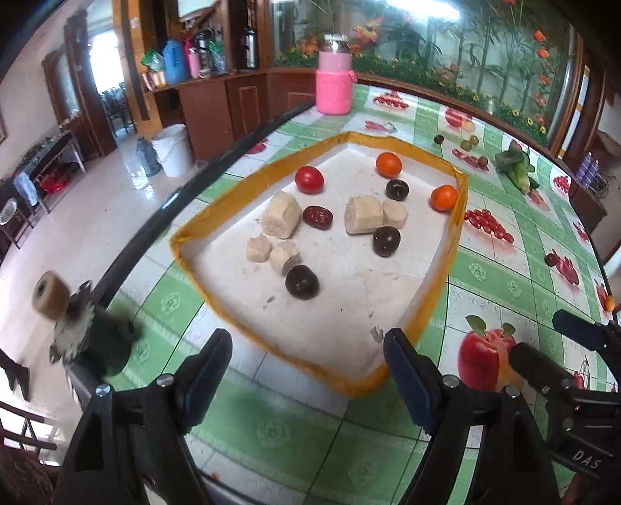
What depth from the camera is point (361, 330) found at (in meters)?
0.169

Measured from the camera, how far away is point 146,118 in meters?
1.402

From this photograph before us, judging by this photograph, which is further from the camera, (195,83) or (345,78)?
(195,83)

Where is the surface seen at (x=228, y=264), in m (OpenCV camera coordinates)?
(-0.069, -0.003, 0.203)

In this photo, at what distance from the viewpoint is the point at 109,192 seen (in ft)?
5.208

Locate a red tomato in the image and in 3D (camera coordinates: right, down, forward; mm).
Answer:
[308,179], at (2, -95, 244)

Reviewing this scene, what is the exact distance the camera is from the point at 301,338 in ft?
0.541

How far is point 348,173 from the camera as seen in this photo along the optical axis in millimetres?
287

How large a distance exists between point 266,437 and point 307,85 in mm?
1443

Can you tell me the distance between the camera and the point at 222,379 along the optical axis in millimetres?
149

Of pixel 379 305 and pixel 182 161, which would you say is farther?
pixel 182 161

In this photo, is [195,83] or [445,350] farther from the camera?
[195,83]

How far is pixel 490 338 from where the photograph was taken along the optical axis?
160mm

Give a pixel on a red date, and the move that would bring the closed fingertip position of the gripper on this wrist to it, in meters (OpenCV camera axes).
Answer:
(318, 217), offset (0.011, -0.082, 0.090)

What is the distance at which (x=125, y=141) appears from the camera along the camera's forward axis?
7.666ft

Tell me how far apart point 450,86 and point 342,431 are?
143.9 cm

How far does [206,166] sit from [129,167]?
2466 millimetres

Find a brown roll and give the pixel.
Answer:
[55,296]

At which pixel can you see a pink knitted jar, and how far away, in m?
(334, 77), 0.356 m

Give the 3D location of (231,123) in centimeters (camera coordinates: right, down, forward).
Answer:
(-46.2, -89.5, 123.3)

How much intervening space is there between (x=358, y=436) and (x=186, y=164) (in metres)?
1.962
